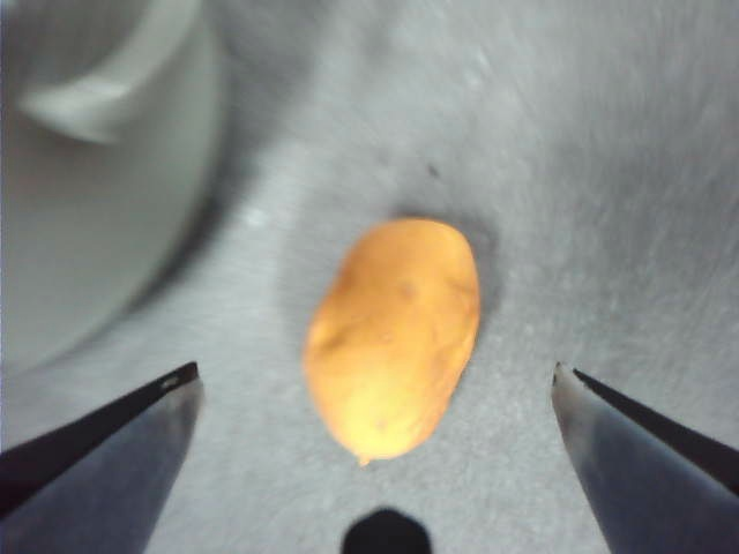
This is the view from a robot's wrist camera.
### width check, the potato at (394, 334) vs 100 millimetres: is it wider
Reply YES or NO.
NO

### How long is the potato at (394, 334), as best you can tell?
92 millimetres

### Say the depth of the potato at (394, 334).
183 millimetres

